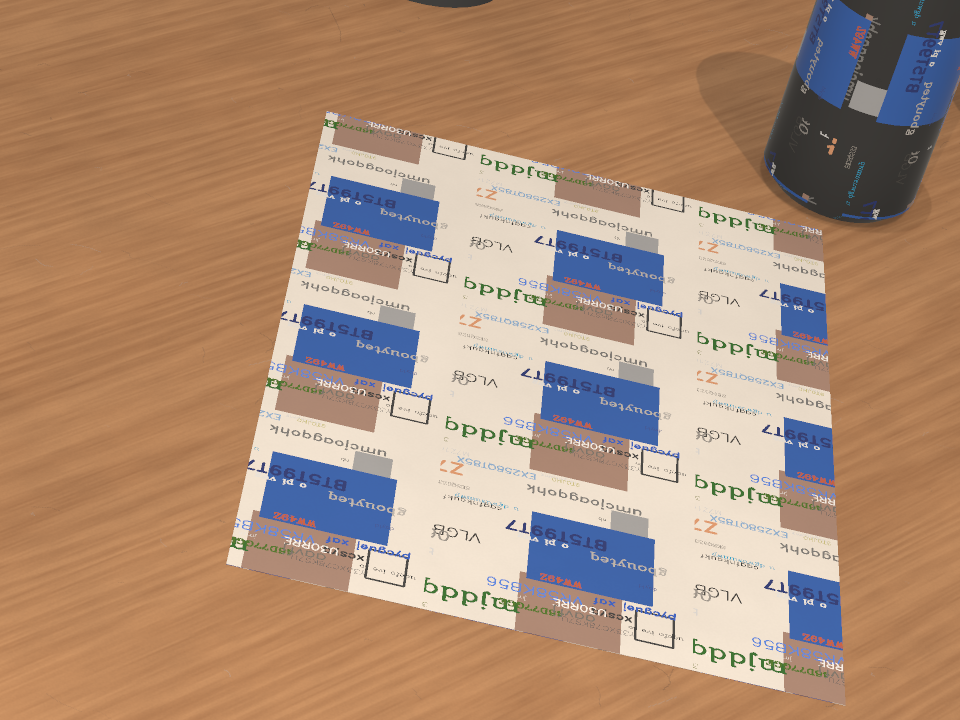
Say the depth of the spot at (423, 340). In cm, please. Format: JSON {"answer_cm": 110}
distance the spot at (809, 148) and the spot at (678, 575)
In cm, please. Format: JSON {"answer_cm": 27}
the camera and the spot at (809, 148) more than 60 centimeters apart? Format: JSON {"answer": true}
